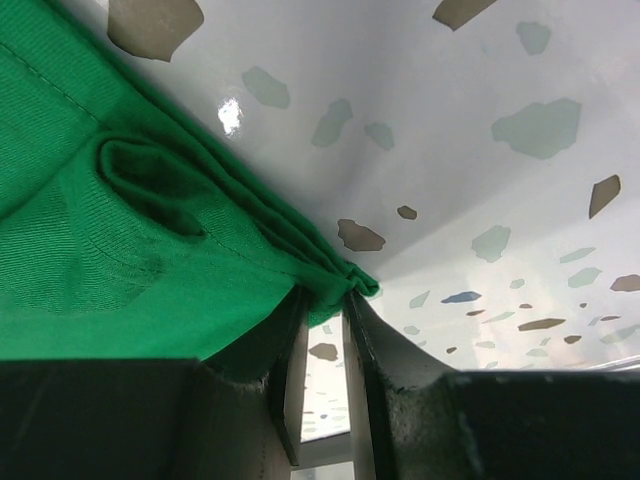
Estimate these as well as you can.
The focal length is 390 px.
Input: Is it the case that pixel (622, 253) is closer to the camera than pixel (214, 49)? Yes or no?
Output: no
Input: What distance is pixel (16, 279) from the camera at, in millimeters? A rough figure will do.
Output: 114 mm
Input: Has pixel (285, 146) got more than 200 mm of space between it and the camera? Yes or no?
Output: no
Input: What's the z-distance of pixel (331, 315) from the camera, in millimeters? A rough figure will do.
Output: 157 mm
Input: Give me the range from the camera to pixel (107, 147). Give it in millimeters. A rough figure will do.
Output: 86 mm
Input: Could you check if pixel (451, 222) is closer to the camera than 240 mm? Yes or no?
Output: yes
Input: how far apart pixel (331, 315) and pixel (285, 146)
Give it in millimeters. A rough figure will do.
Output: 81 mm
